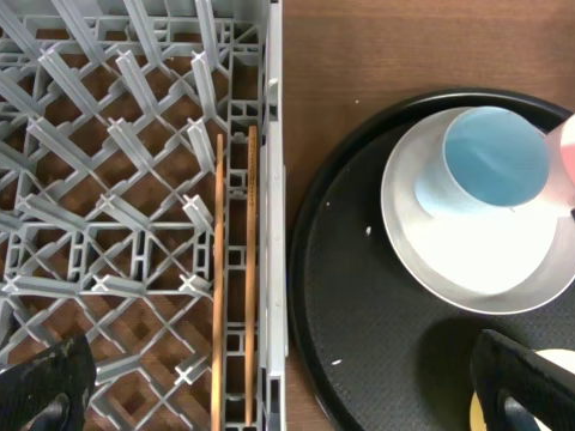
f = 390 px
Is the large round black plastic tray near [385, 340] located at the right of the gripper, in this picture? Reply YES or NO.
YES
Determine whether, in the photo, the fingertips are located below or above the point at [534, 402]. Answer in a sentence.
In the photo, the fingertips are above the point at [534, 402].
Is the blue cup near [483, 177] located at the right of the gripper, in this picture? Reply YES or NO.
YES
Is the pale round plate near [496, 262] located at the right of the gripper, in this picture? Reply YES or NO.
YES
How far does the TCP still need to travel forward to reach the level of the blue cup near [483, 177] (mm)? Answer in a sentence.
Projected onto the approach axis, the distance from the fingertips to the blue cup near [483, 177] comes to 200 millimeters.
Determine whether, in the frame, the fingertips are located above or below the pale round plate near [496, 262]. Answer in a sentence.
The fingertips appear below the pale round plate near [496, 262] in the frame.
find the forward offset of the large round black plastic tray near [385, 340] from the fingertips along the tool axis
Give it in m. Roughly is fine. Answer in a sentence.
Measured along the approach axis, the fingertips are short of the large round black plastic tray near [385, 340] by 0.17 meters.
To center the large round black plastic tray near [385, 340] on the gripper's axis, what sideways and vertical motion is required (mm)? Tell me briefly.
It's 83 millimeters to the right and 164 millimeters down.
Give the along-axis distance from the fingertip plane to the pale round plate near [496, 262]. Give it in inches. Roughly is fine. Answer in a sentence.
Along the gripper's pointing direction, the pale round plate near [496, 262] lies ahead of the fingertips by 9 inches.
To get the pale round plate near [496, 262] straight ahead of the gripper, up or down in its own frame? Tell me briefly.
The gripper should go down.
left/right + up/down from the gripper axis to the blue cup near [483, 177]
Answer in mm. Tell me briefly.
Go 147 millimeters to the right and 29 millimeters down.
